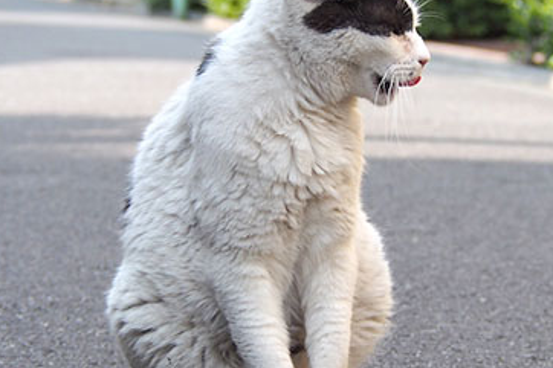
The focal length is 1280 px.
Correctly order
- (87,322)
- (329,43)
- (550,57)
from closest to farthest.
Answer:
(329,43)
(87,322)
(550,57)

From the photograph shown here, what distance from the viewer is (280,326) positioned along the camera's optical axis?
315cm

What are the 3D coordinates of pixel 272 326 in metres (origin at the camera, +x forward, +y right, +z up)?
(3.12, -0.01, -0.35)

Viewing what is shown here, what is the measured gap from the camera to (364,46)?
3.09 metres

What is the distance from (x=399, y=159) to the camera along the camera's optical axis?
7.95 meters

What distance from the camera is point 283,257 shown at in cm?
318

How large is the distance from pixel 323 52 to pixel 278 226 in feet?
1.44

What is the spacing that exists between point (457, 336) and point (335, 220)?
128 centimetres

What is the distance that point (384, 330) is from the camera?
346cm

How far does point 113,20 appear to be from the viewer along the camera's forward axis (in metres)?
20.3

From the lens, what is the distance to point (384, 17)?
3.09m

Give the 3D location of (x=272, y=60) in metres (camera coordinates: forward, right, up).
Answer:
(3.16, -0.01, 0.31)

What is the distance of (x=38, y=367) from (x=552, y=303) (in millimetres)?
1940

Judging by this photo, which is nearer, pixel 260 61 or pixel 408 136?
pixel 260 61

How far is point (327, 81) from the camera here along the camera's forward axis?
3.14 meters

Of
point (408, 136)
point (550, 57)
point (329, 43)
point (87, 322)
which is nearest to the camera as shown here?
point (329, 43)

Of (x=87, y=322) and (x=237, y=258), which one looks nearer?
(x=237, y=258)

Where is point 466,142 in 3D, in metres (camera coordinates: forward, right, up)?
(8.59, 1.28, 0.28)

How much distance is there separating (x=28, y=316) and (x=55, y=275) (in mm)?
628

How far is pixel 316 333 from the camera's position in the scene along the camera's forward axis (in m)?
3.16

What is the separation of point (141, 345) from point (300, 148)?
2.16 feet

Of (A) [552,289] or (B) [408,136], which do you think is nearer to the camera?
(A) [552,289]

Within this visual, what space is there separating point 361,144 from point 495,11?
1304 cm
